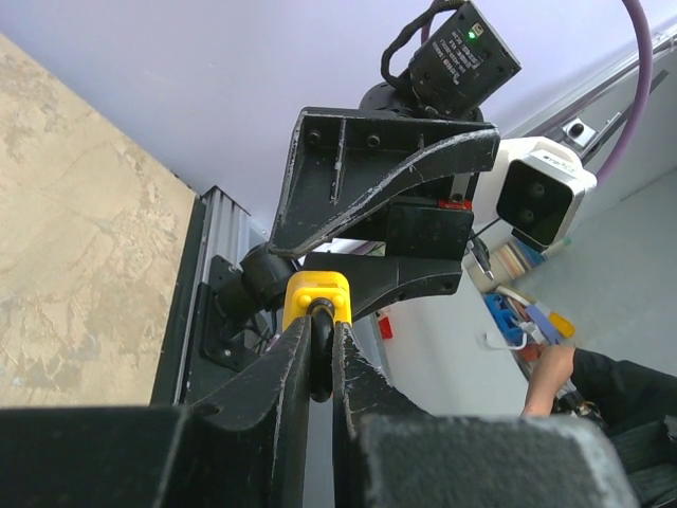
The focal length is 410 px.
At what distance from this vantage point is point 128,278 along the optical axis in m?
0.503

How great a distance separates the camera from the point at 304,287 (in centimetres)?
15.6

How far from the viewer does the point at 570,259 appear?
274.9 centimetres

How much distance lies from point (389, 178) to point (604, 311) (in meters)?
2.759

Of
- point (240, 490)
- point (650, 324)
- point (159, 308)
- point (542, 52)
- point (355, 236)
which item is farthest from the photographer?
point (650, 324)

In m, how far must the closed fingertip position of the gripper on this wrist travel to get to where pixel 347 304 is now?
0.015

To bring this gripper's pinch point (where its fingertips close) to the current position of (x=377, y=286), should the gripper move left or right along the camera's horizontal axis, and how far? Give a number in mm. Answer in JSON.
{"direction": "right", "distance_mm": 27}

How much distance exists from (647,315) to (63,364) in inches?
110.21

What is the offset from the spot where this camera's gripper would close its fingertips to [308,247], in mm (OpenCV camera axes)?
(-7, -29, 19)

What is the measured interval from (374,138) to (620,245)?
3.021 meters

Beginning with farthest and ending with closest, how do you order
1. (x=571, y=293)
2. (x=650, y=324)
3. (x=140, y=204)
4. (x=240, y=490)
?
(x=571, y=293) > (x=650, y=324) > (x=140, y=204) > (x=240, y=490)

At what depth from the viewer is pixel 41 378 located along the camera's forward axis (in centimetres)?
35.8

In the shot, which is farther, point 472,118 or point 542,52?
point 542,52

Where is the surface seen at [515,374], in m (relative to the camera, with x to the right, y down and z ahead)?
(0.973, 0.666, 2.341)

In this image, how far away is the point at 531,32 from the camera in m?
0.709

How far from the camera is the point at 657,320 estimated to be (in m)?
2.298

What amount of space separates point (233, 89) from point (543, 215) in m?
0.608

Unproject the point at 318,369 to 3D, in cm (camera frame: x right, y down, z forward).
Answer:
(-0.6, 2.6, 9.4)

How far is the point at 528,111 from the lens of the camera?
2.661ft

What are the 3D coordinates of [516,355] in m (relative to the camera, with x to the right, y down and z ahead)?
(1.024, 0.583, 2.451)

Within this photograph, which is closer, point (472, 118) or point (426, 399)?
point (472, 118)

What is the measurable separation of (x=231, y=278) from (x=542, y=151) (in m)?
0.536

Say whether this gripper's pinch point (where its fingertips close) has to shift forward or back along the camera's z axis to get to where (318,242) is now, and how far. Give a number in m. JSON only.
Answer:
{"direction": "forward", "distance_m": 0.022}

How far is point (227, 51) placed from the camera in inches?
25.68

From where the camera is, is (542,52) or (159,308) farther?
(542,52)

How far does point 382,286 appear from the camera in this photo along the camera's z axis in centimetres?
24.5

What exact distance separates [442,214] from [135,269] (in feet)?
1.413
